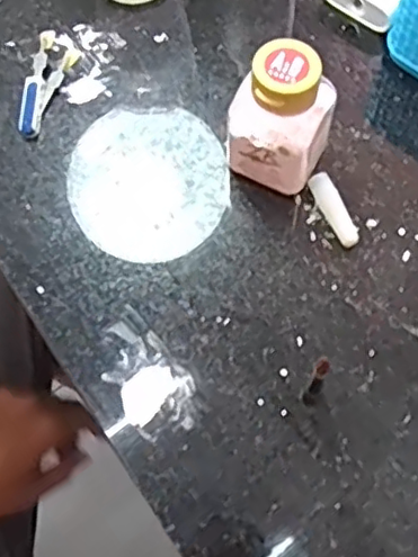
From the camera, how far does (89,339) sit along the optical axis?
1.013 feet

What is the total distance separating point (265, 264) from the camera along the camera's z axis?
318 mm

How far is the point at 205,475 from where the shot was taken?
0.942 ft

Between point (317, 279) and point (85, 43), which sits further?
point (85, 43)

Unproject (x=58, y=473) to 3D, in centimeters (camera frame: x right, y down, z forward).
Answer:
(-11.4, 14.5, 56.0)

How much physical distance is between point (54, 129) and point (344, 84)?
0.154 metres

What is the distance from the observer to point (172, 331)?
30.9 cm

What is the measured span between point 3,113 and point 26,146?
0.024m

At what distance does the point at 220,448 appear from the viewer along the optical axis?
11.44 inches

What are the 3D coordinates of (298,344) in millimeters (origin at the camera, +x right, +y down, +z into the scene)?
(39, 28, 305)

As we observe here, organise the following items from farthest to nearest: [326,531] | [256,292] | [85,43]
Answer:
[85,43] > [256,292] > [326,531]

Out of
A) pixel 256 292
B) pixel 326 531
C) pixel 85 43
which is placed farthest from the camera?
pixel 85 43

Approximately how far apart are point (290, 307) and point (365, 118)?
0.111m

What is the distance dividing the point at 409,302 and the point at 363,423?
5.8 centimetres

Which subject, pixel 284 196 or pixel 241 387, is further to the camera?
pixel 284 196

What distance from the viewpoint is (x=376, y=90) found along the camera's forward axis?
354 mm

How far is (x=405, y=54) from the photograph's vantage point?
1.137 feet

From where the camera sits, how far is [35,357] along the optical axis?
0.604 metres

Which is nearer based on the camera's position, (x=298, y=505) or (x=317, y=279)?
(x=298, y=505)

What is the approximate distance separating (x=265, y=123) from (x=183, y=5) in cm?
13.6

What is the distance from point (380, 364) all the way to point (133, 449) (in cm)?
10.9

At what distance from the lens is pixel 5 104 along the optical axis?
355 millimetres

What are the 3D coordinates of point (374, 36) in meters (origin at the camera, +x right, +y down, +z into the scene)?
(0.094, -0.137, 0.370)
